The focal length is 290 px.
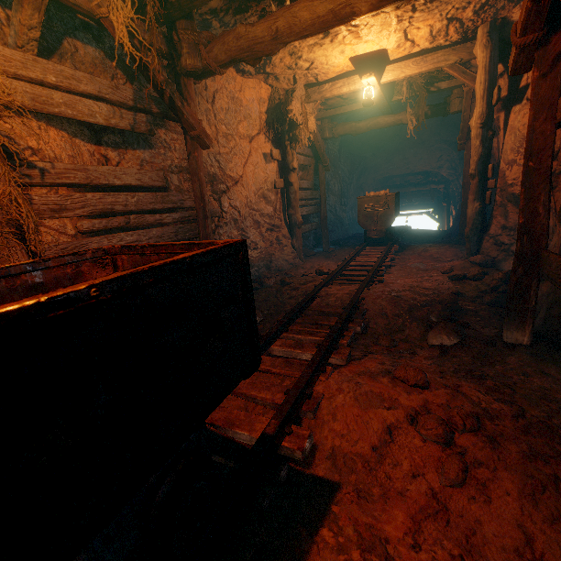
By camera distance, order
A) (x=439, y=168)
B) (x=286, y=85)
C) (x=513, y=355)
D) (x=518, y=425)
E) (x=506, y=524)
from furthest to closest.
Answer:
1. (x=439, y=168)
2. (x=286, y=85)
3. (x=513, y=355)
4. (x=518, y=425)
5. (x=506, y=524)

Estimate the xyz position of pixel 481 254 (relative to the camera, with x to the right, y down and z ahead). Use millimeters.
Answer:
(4194, -542, 6169)

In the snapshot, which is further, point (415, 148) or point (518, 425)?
point (415, 148)

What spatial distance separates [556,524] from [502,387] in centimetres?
114

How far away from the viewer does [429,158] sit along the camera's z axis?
577 inches

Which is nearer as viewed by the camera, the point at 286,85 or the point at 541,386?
the point at 541,386

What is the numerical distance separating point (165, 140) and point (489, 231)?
6.34 metres

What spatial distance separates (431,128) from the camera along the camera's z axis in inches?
491

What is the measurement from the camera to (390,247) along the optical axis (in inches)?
323

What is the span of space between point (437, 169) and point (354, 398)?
16180 millimetres

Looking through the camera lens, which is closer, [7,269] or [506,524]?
[7,269]

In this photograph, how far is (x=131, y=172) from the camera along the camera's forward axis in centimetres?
381

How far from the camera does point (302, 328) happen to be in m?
3.76

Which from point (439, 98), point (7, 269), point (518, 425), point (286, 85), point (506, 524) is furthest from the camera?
point (439, 98)

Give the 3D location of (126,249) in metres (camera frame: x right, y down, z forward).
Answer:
(-0.91, -0.18, 1.72)

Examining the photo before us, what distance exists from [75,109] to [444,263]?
23.0ft

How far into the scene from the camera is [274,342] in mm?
3457

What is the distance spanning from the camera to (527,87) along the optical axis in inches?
201

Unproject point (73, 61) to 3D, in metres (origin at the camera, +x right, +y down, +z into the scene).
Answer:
(-2.51, -2.65, 3.56)

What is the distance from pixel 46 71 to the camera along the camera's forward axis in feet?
9.67

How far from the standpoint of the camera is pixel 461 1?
4.77 meters

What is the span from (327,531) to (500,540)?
2.91ft

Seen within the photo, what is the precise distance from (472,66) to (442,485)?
30.4ft
